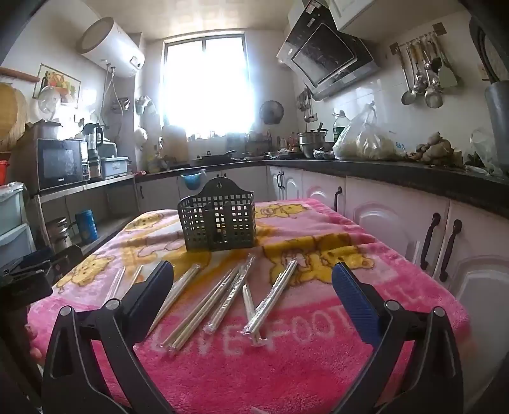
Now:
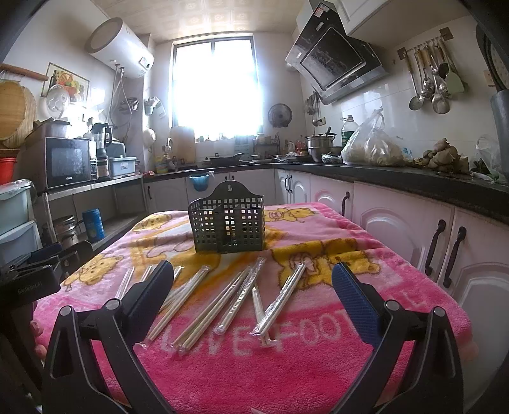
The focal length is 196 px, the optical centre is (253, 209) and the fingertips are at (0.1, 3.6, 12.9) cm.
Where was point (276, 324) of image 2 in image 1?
[268, 322]
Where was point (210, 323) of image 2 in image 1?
[200, 322]
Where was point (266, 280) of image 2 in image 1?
[257, 277]
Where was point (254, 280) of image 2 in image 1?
[245, 278]
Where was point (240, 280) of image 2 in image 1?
[231, 278]
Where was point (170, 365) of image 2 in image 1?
[160, 365]
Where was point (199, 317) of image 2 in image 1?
[189, 316]
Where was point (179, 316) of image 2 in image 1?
[170, 316]
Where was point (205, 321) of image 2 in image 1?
[195, 320]
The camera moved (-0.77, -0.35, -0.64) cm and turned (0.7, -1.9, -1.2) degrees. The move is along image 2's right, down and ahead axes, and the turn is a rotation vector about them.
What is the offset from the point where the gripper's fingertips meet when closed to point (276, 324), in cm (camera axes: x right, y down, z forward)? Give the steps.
Match in image 1: (268, 322)
Lens distortion: too large to triangulate
Depth by eye ≈ 22.6 cm
Right of the camera ≈ 3.2 cm
Down from the camera ≈ 15.3 cm
From the fingertips = (right, down, depth) − fingertips = (3.2, 15.3, 22.6) − (0.1, 3.6, 12.9) = (3.1, 11.7, 9.7) cm
Is that point where the fingertips would close? no
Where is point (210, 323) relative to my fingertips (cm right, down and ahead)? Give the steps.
Match in image 1: (200, 322)
Lens distortion: too large to triangulate
Depth by eye ≈ 23.4 cm
Right of the camera ≈ -5.9 cm
Down from the camera ≈ 15.9 cm
From the fingertips = (right, down, depth) − fingertips = (-5.9, 15.9, 23.4) − (0.1, 3.6, 12.9) = (-6.0, 12.3, 10.5) cm
Is that point where the fingertips would close? no
